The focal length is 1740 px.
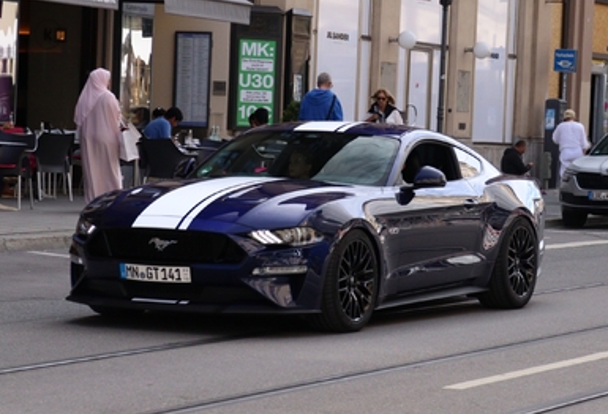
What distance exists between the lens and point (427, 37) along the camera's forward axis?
36.7 meters

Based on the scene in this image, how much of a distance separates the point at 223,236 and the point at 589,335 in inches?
112

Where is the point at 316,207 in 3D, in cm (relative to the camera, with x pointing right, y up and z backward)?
(8, -1, -1114)

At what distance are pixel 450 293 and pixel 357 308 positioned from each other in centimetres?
151

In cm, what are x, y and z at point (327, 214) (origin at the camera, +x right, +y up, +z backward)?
(15, -5, -1115)

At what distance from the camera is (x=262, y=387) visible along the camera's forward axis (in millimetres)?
9045

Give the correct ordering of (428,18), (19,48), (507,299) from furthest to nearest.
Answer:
1. (428,18)
2. (19,48)
3. (507,299)

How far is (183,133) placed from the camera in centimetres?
2773

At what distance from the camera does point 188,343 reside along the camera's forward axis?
1072cm

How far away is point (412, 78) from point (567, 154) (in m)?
5.27

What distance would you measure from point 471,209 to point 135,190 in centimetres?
271

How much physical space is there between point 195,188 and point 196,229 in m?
0.74

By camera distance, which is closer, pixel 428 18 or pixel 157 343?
pixel 157 343

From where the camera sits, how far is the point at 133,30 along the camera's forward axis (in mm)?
27766

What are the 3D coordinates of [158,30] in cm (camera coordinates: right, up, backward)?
(-249, 302, -2969)

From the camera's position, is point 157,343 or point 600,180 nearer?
point 157,343

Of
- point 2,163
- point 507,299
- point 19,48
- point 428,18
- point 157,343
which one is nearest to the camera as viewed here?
point 157,343

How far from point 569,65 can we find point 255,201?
2510cm

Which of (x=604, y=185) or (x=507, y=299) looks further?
(x=604, y=185)

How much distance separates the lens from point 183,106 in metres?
29.8

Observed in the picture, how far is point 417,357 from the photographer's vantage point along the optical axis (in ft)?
34.4

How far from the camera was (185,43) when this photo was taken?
2967cm

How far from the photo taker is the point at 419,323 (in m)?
12.4
